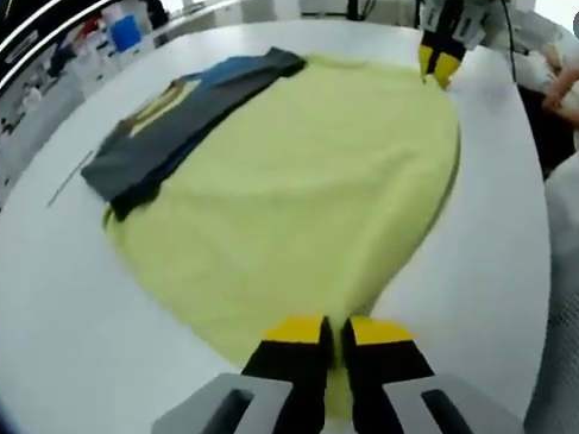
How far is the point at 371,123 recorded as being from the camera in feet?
0.69

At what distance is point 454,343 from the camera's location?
10.0 centimetres

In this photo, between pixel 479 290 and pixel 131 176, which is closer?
pixel 479 290

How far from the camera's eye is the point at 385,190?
0.529ft

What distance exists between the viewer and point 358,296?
125mm

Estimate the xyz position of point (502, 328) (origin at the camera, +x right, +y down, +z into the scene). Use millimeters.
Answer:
(117, 67, 95)

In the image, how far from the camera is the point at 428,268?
127 mm

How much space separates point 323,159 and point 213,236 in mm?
99

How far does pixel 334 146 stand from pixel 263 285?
122 mm

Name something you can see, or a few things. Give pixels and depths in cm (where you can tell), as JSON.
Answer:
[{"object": "yellow-green cloth", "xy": [301, 193], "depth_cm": 17.4}, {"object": "folded dark grey garment", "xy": [171, 131], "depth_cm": 25.9}, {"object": "white table", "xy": [51, 287]}]

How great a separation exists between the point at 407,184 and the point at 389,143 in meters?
0.05

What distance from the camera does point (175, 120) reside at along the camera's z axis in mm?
276

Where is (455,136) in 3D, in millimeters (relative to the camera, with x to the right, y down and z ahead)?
(146, -73, 182)

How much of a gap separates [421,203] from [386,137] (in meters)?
0.08

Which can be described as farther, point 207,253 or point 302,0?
point 302,0

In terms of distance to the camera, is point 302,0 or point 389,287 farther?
point 302,0

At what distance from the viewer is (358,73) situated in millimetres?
276

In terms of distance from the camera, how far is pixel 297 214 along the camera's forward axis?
16.4 centimetres
